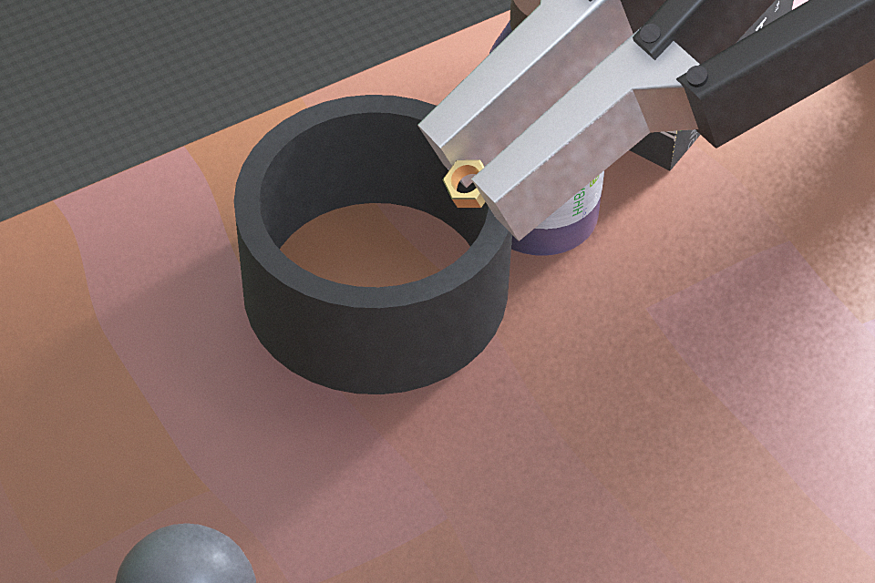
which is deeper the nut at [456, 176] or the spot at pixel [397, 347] The spot at pixel [397, 347]
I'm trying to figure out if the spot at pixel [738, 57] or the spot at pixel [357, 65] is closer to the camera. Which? The spot at pixel [738, 57]
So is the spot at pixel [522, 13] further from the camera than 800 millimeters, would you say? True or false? False
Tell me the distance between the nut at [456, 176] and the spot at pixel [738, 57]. 69 millimeters
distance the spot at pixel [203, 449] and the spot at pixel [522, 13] 176 millimeters
